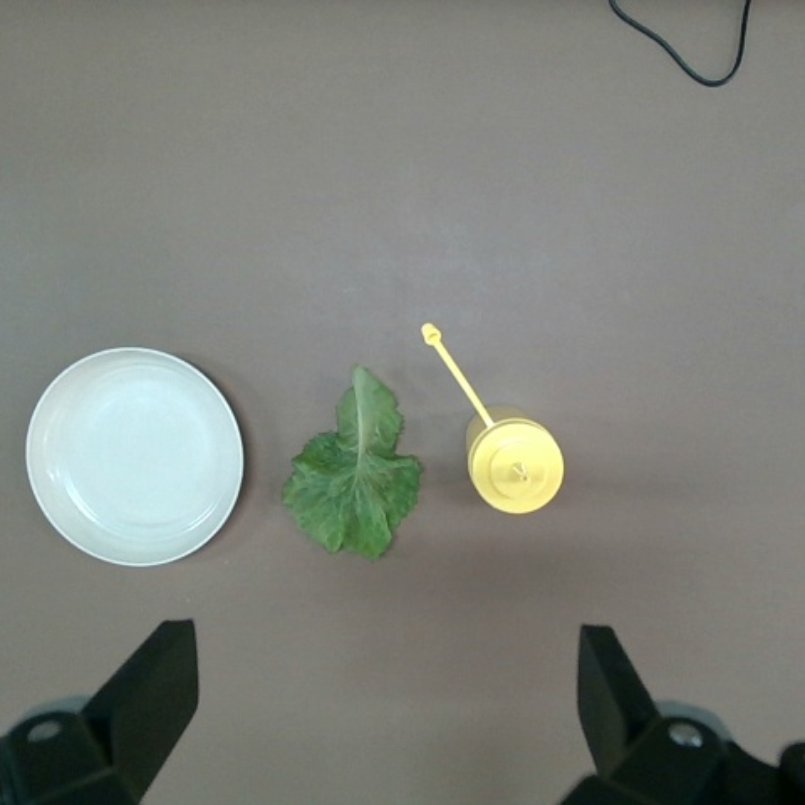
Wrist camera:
For the plate located at (133, 435), is its width over 30 cm?
No
What's the camera's distance to the plate located at (133, 435) in cm?
59.6 cm
20 cm wide hole, the green lettuce leaf pass or not
Yes
Tell me the distance between the camera and the green lettuce leaf. Measure in cm.
58.3 cm
